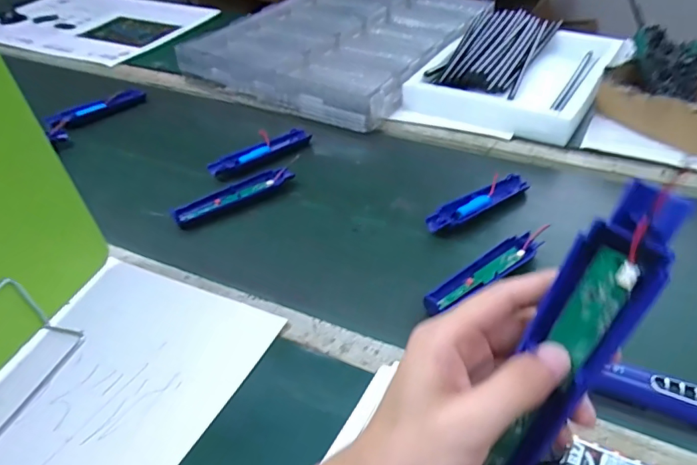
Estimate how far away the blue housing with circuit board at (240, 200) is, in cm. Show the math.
Edges: (175, 222), (293, 173)
Physical size ~ 17.9 cm
Apparent size = sqrt((293 - 175)**2 + (222 - 173)**2) = 128 px
Focal length ~ 480 px
Depth = focal length * physical size / apparent size = 480 * 17.9 / 128 = 67.1 cm
